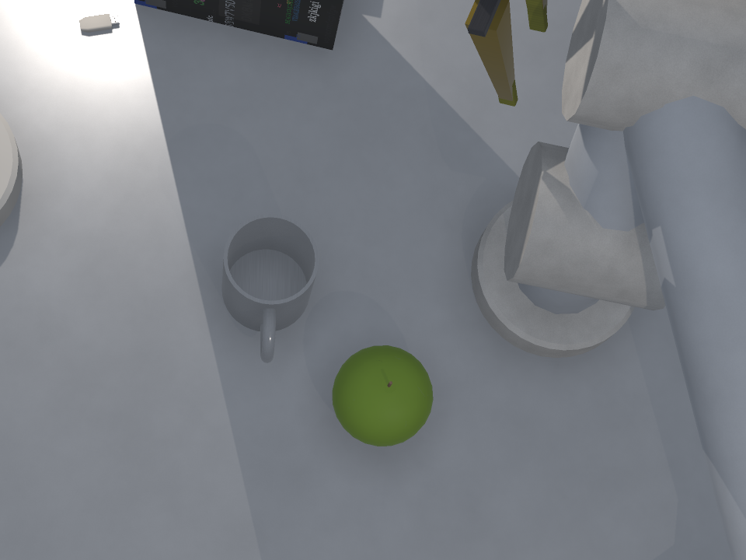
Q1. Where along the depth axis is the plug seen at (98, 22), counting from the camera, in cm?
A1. 113.5

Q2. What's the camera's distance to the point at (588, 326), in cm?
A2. 108.0

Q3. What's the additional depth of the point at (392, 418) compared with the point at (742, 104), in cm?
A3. 15.7

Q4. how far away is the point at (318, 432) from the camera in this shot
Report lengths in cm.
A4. 106.0

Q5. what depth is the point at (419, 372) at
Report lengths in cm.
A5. 101.9

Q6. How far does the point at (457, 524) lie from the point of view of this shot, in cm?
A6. 105.2

